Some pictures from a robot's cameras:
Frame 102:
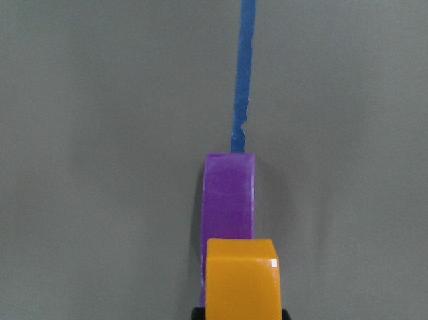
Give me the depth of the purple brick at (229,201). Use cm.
around 18.3 cm

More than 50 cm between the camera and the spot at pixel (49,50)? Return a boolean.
false

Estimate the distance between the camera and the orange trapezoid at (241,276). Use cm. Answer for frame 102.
around 12.9 cm

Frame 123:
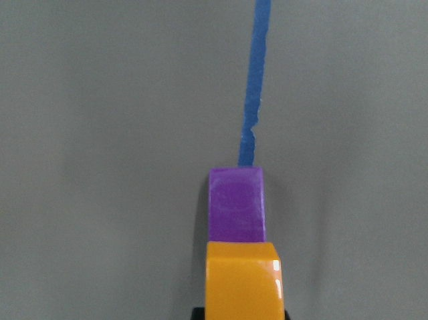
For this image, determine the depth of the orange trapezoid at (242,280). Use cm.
around 12.7 cm

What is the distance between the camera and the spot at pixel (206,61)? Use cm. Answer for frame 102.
around 21.2 cm

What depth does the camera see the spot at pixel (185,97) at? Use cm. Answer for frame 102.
around 21.5 cm

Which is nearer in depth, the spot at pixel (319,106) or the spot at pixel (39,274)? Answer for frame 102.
the spot at pixel (319,106)

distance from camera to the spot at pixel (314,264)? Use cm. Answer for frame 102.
around 20.9 cm

